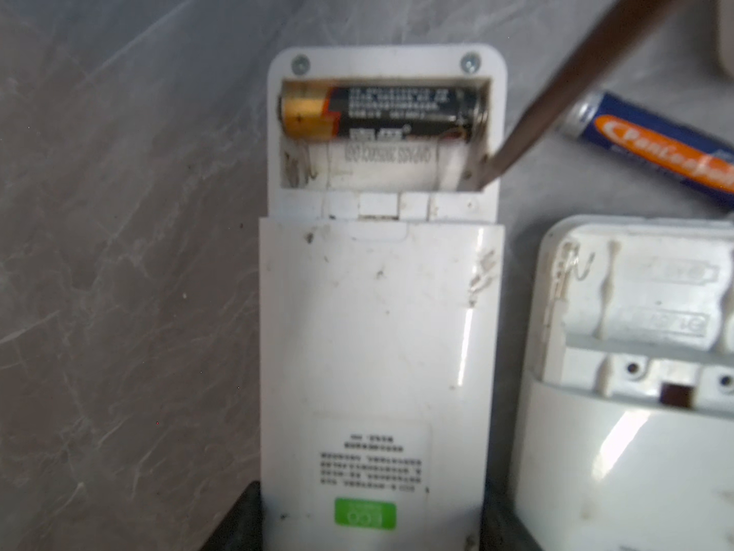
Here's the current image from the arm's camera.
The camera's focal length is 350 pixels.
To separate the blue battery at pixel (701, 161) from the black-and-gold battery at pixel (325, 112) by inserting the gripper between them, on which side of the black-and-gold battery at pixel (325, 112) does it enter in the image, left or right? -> right
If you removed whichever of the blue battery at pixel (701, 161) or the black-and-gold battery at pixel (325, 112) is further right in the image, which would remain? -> the black-and-gold battery
